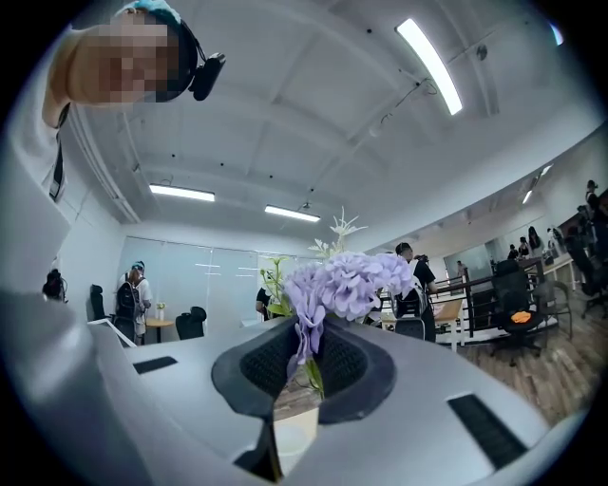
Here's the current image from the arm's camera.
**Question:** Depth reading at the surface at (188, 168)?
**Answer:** 8.5 feet

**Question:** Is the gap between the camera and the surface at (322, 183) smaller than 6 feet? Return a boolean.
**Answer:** false

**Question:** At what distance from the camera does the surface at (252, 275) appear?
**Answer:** 11.6 feet

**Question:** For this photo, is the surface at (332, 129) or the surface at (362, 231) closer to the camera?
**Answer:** the surface at (332, 129)

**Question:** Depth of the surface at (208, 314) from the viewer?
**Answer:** 8.8 feet

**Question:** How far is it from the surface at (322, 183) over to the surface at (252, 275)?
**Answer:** 9.6 feet

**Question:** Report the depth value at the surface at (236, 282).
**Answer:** 10.7 feet

